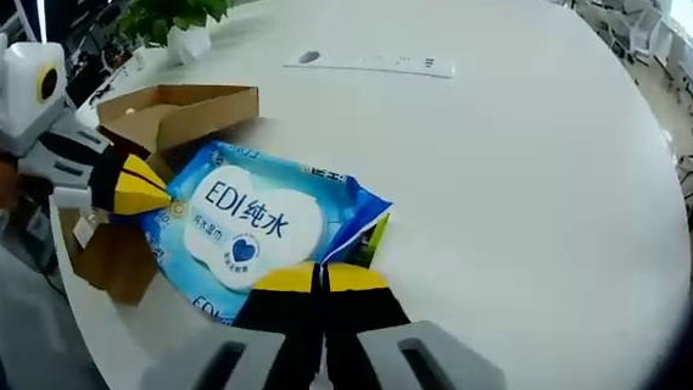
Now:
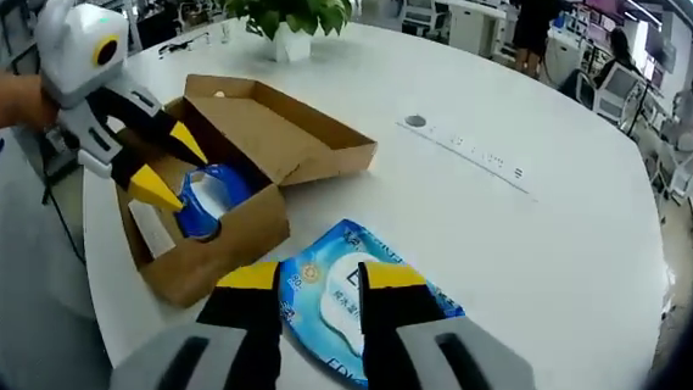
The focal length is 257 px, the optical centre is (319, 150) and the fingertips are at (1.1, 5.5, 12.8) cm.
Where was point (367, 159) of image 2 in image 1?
[252, 106]
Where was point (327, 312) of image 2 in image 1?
[189, 242]
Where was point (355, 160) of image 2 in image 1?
[231, 108]
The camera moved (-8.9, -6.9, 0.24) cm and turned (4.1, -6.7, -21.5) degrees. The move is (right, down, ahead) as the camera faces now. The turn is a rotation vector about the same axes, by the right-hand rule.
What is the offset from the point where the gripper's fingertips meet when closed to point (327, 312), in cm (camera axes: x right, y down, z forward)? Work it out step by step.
In image 1: (189, 242)
Lens distortion: too large to triangulate
Depth ≈ 18.1 cm
Right of the camera ≈ 0.6 cm
Down from the camera ≈ 13.3 cm
From the fingertips = (right, down, depth) − fingertips = (0.6, 13.3, 18.1) − (1.1, 5.5, 12.8) = (-0.5, 7.8, 5.3) cm
Between the fingers? no
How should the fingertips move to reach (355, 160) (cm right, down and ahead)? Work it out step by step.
In image 1: (231, 108)
Lens distortion: small
Without the rotation = (231, 108) rotated by (-4.1, 6.7, 21.5) degrees = (281, 105)
Shift in x = 281 − 355 = -74 px
Pixels from centre = 281 − 319 = -38 px
Depth = (focal length × move right − pixels from centre × move ahead) ÷ shift = (257 × (-8.9) − (-38) × 0.24) ÷ (-74) = (-2287.3 − (-9.12)) ÷ (-74) = -2278.18 ÷ (-74) = 30.8 cm
Right of the camera = (x − centre x) × depth ÷ focal length = (355 − 319) × 30.8 ÷ 257 = 4.3 cm
Down from the camera = (y − centre y) × depth ÷ focal length = (160 − 150) × 30.8 ÷ 257 = 1.2 cm
From the fingertips = (right, down, depth) − fingertips = (4.3, 1.2, 30.8) − (1.1, 5.5, 12.8) = (3.2, -4.3, 18.0) cm
Between the fingers? no
